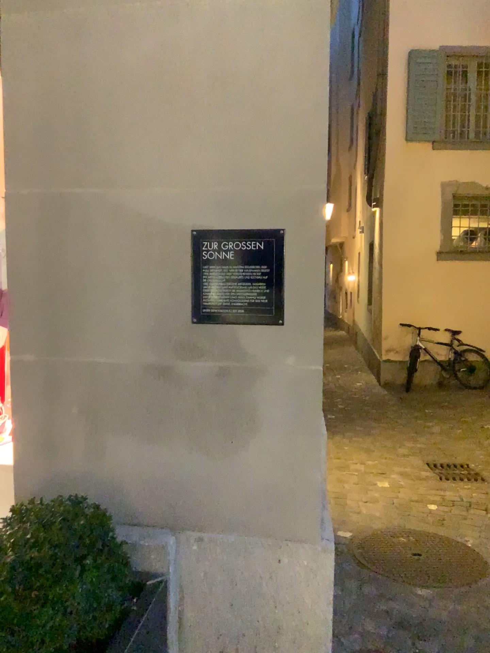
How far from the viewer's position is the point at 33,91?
1.67m

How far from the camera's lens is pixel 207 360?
1.64m

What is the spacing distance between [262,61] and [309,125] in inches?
8.7

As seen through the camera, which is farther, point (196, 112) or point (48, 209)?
point (48, 209)

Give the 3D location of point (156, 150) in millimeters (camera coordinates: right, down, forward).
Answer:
(-263, -504, 1615)

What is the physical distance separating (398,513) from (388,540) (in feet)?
1.54

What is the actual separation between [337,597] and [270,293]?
156cm

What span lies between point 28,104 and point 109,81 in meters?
0.28

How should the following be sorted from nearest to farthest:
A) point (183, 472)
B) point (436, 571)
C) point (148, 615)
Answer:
point (148, 615)
point (183, 472)
point (436, 571)

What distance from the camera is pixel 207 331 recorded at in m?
1.63

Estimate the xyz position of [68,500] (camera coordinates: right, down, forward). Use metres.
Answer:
(-0.49, 0.51, 1.52)

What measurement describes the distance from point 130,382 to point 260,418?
1.38ft

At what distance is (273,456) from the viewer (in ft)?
5.31

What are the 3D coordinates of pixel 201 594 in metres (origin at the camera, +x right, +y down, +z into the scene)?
(-0.13, 0.85, 1.67)

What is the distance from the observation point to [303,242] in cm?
157

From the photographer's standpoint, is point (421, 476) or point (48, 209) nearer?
point (48, 209)

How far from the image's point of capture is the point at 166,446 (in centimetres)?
168

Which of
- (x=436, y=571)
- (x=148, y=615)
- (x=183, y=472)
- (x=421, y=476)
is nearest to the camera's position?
(x=148, y=615)

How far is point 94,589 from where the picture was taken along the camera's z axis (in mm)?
1324

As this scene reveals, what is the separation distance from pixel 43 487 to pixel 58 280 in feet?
2.23

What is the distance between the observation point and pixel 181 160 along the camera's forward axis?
5.26 ft

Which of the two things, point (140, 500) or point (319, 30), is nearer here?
point (319, 30)

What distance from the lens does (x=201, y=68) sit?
1.57m
